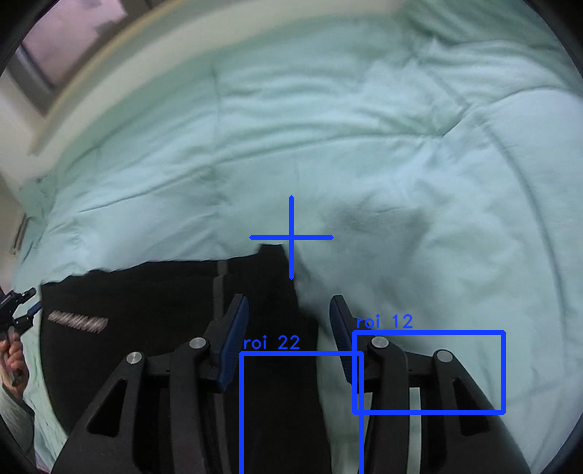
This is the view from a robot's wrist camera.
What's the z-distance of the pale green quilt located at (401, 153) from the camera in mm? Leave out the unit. 212
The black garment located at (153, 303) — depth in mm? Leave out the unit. 188
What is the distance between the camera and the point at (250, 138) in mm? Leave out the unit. 270
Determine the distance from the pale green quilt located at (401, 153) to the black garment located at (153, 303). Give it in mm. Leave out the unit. 304
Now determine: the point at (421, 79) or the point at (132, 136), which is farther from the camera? point at (132, 136)
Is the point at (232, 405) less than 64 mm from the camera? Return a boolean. false
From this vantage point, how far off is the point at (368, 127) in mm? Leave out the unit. 234
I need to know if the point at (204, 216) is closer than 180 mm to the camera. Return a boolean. false
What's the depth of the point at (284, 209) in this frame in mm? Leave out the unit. 224
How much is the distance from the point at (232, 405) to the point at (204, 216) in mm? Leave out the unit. 203
